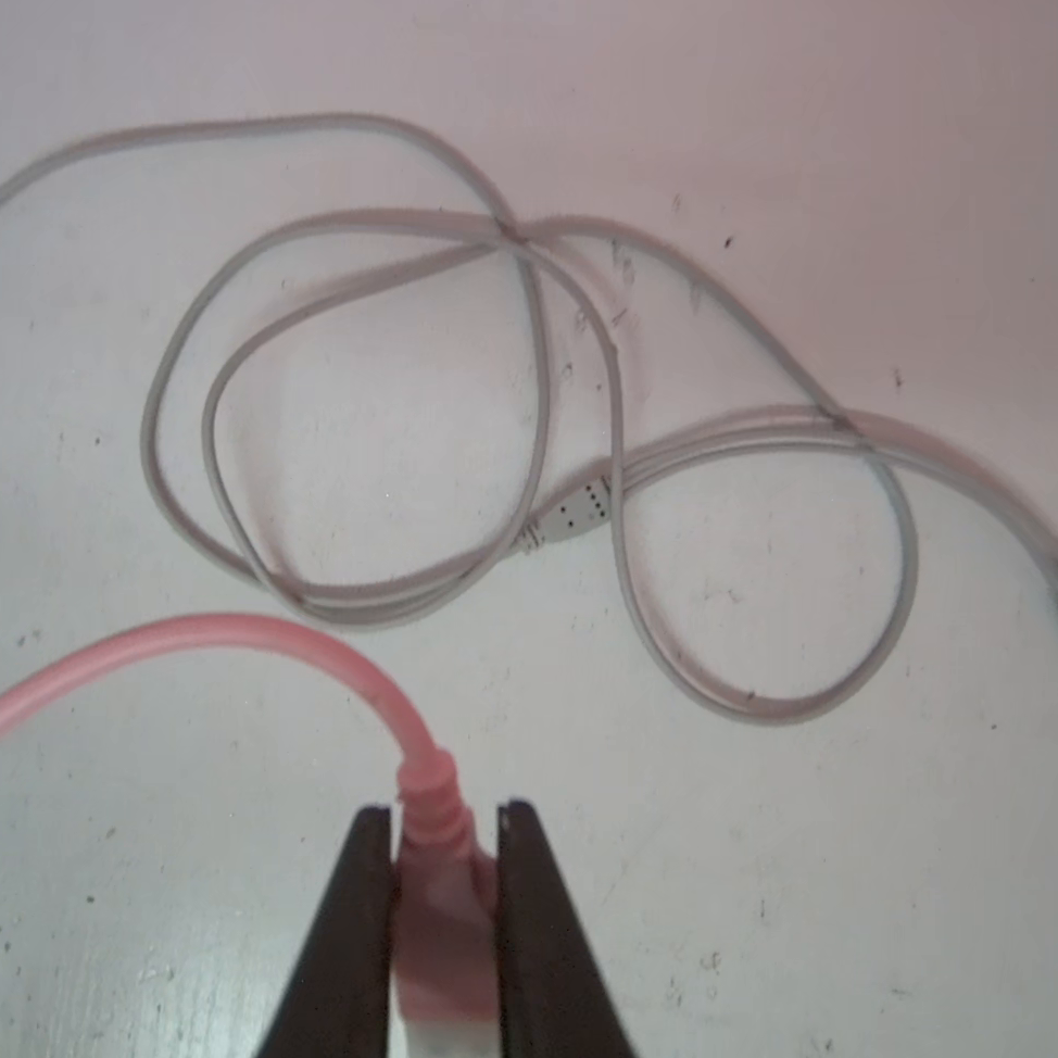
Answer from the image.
**For a two-finger grasp, how wide is the pink plug at <441, 861>, in metres? Just the number.**
0.011

